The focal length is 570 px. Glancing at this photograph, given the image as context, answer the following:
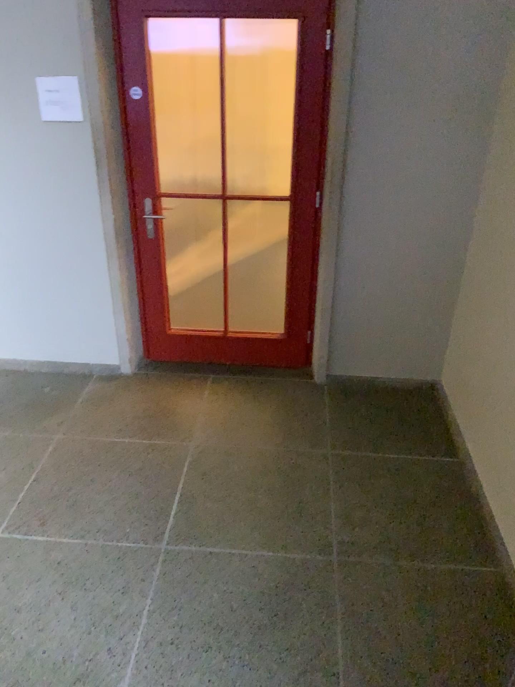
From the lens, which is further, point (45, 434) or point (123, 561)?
point (45, 434)

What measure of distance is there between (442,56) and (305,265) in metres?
1.28

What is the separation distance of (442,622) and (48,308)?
2.68m

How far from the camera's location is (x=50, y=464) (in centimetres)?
285

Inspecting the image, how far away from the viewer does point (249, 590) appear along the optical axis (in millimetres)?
2225

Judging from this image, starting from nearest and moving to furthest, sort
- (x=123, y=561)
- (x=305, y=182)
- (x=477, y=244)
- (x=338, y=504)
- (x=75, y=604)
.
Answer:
(x=75, y=604) < (x=123, y=561) < (x=338, y=504) < (x=477, y=244) < (x=305, y=182)

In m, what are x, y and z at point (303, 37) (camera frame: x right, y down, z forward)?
(0.23, -1.47, 2.80)

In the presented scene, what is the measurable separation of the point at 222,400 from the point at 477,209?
1.75 metres

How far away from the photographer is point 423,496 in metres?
2.68

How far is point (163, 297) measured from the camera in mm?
3541

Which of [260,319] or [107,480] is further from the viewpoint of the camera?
[260,319]

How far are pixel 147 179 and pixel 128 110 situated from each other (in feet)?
1.25

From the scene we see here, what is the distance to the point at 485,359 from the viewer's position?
2.62 meters

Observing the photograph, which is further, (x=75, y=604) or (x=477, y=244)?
(x=477, y=244)

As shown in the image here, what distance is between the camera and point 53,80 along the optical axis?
111 inches

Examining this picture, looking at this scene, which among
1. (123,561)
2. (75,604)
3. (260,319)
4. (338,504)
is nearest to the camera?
(75,604)

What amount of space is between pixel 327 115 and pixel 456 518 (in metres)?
2.00

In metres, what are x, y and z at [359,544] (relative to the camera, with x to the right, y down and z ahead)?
(0.44, 0.89, 2.43)

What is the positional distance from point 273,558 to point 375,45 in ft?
7.71

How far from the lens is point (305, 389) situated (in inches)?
136

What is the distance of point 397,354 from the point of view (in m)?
3.40

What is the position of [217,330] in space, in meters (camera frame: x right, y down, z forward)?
(-0.25, -0.04, 3.62)

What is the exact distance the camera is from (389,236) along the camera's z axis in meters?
3.07
